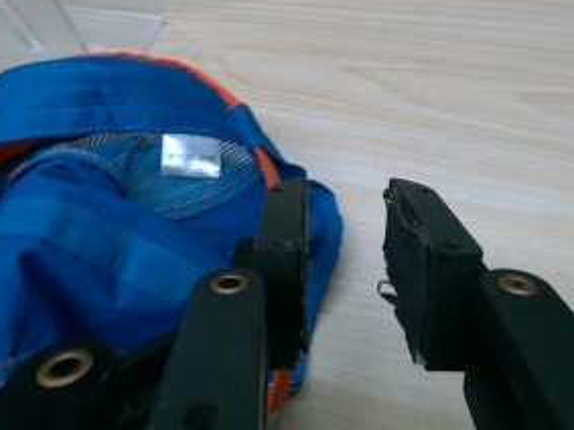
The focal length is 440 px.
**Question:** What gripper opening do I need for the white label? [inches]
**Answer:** About 1.0 inches.

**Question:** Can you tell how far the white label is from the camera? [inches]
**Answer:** About 7.6 inches.

